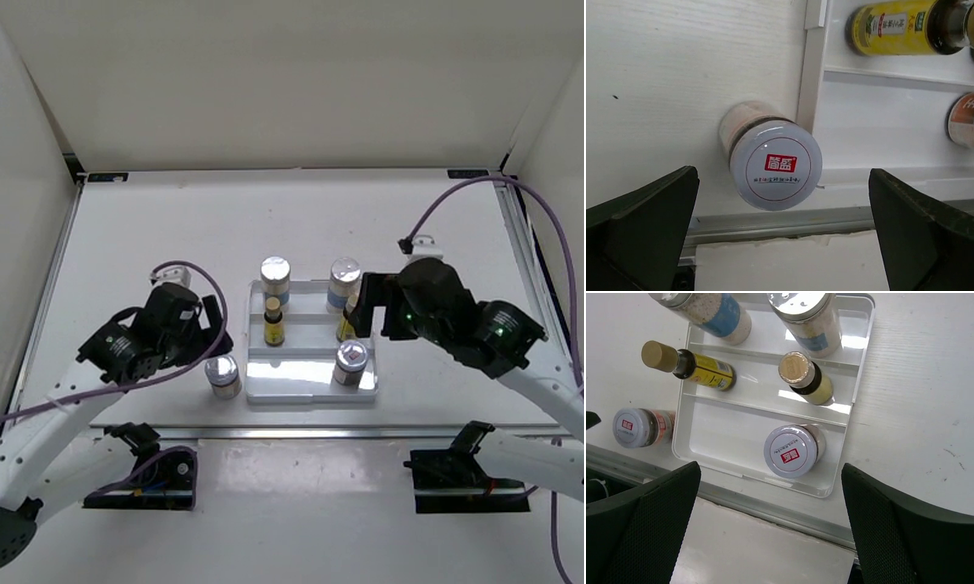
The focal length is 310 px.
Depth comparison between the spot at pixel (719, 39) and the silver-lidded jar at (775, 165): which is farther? The spot at pixel (719, 39).
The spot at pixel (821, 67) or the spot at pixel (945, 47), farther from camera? The spot at pixel (821, 67).
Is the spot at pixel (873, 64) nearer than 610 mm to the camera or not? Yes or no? Yes.
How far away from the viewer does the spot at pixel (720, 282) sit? 317 mm.
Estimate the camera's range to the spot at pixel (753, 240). 322 mm.
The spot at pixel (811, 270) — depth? 347 mm.
